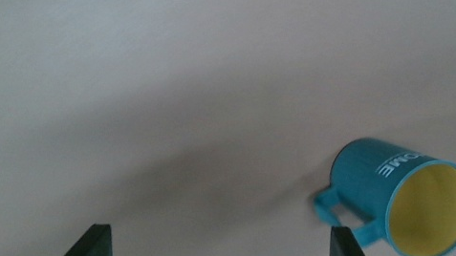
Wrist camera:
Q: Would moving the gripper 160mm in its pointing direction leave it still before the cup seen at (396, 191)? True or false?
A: false
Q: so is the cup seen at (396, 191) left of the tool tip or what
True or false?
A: false
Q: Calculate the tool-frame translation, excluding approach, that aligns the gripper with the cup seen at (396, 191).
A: right: 124mm, then down: 21mm
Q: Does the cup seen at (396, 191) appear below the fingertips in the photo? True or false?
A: false
